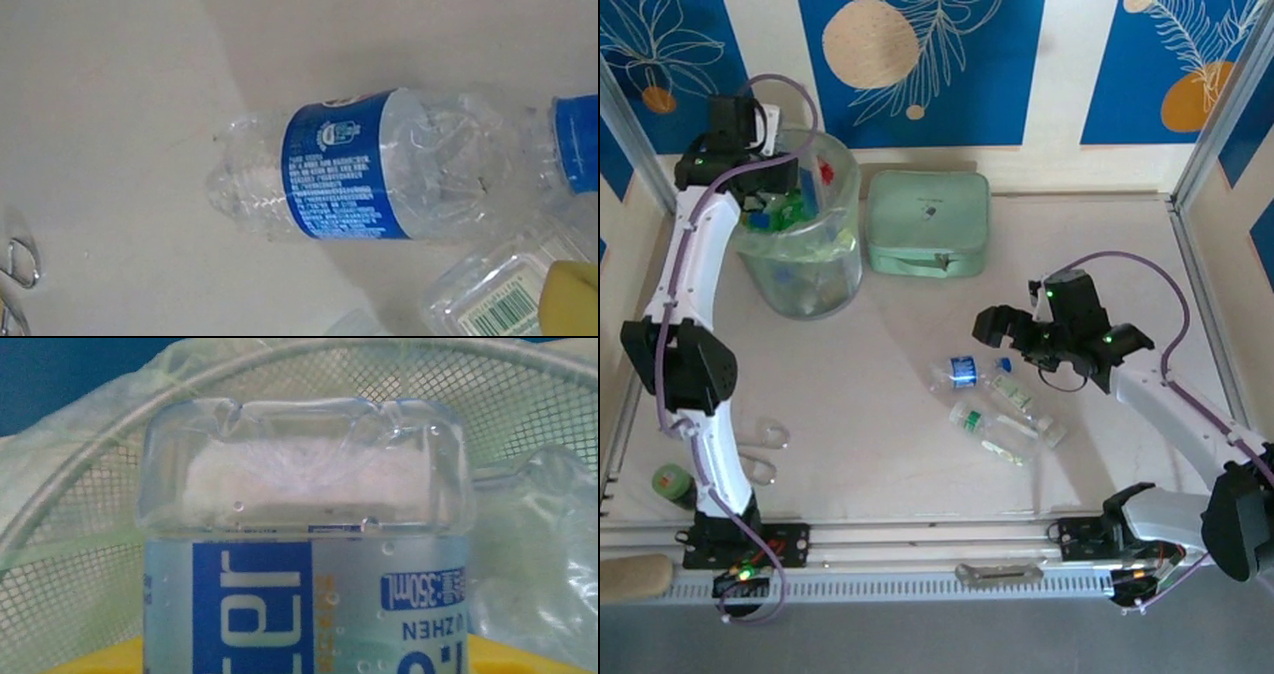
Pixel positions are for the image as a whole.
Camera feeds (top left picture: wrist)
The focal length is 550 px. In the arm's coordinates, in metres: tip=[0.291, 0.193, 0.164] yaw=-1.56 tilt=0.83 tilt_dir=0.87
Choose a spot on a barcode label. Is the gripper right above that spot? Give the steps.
Barcode label: pixel (502, 313)
Where the gripper would land: (481, 205)
Offset right in the image ≈ 0.010 m
Offset up in the image ≈ -0.028 m
Image right, in the arm's axes = (cos(yaw), sin(yaw)) = (cos(-1.56), sin(-1.56)) = (0.011, -1.000)
Image up, in the arm's axes = (-sin(yaw), cos(yaw)) = (1.000, 0.011)
Move = offset right * image right + offset up * image up = 0.010 * (0.011, -1.000) + (-0.028) * (1.000, 0.011) = (-0.028, -0.010) m
New position = tip + move = (0.291, 0.193) + (-0.028, -0.010) = (0.263, 0.183) m
Length of the move = sqrt((-0.028)^2 + (-0.010)^2) = 0.030 m
Lined up (within 0.02 m)? 0.030 >= 0.02, so no
